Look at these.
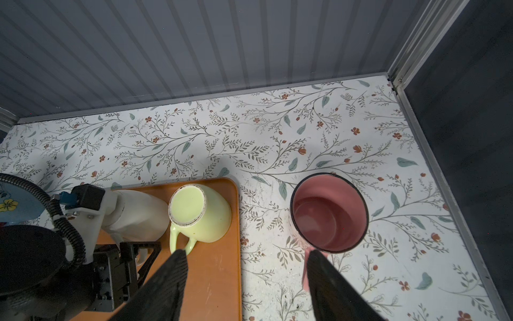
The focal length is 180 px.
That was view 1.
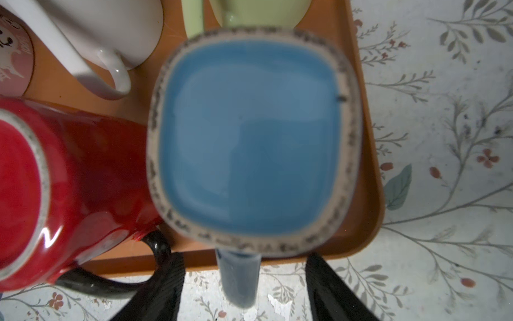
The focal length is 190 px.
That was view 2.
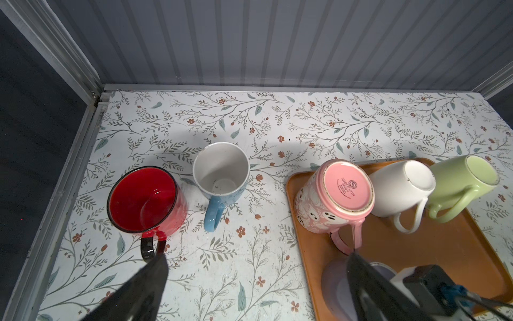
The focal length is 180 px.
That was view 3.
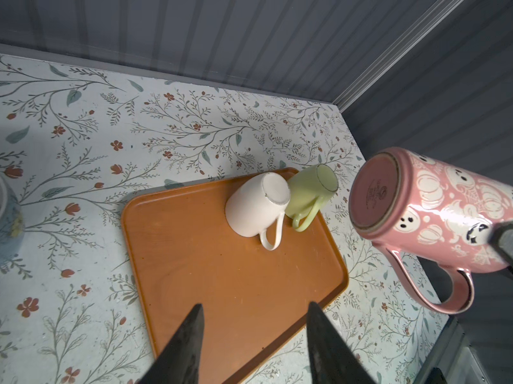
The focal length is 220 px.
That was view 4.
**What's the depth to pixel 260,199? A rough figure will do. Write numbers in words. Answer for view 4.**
three hundred eleven millimetres

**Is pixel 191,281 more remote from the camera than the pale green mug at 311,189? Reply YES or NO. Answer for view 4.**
NO

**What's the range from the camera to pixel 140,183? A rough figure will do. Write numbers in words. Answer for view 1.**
four hundred eleven millimetres

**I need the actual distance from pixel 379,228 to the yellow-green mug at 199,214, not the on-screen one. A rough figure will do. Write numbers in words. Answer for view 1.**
two hundred ninety millimetres

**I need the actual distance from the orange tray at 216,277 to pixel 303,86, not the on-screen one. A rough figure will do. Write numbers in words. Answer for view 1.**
four hundred twenty-eight millimetres

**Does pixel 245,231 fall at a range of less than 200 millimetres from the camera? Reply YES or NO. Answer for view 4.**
NO

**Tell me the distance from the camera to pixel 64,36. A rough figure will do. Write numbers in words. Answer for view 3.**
three hundred sixty-five millimetres

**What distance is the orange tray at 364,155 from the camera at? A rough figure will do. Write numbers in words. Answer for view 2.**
one hundred thirty-nine millimetres

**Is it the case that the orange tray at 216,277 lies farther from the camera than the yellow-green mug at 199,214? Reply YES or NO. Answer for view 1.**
YES

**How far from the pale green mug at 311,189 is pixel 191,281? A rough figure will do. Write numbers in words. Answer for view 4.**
two hundred forty-two millimetres

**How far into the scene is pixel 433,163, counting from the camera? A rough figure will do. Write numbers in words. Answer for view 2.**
one hundred thirty-nine millimetres

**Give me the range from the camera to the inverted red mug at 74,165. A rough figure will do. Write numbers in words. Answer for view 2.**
seventy-five millimetres

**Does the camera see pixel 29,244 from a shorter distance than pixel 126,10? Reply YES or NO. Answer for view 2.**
YES

